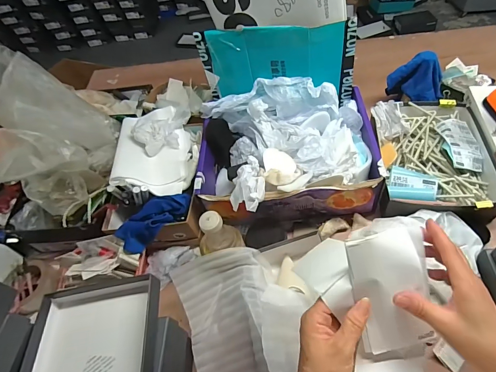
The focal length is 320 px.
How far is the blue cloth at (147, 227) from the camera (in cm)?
68.4
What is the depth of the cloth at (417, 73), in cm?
86.2
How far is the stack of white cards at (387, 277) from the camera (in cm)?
35.0
